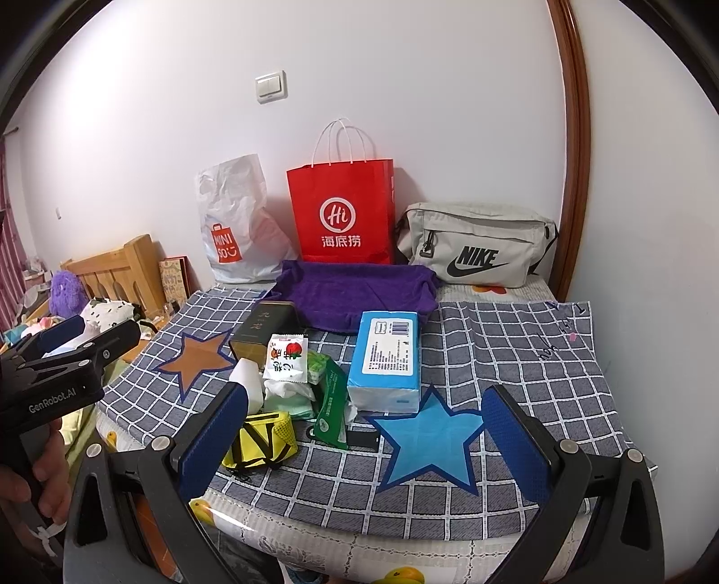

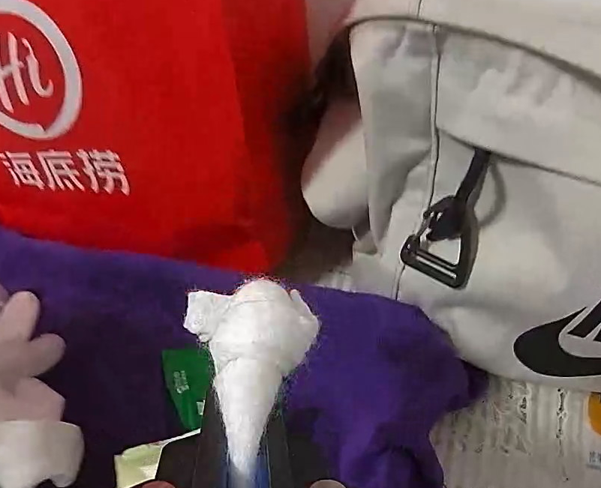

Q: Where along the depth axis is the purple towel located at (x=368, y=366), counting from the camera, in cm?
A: 20.7
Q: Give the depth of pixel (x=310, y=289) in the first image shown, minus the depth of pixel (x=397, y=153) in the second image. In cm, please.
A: 43.0
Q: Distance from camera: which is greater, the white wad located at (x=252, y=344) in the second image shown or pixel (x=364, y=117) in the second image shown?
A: pixel (x=364, y=117) in the second image shown
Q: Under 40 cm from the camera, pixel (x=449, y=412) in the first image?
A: Yes
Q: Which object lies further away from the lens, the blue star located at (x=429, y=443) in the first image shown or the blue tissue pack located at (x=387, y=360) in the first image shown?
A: blue tissue pack
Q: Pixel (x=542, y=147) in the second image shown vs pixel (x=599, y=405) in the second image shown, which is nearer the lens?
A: pixel (x=542, y=147) in the second image shown
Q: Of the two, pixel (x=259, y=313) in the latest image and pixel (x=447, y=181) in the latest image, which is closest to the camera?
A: pixel (x=259, y=313) in the latest image
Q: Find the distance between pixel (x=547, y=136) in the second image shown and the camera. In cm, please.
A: 15.7
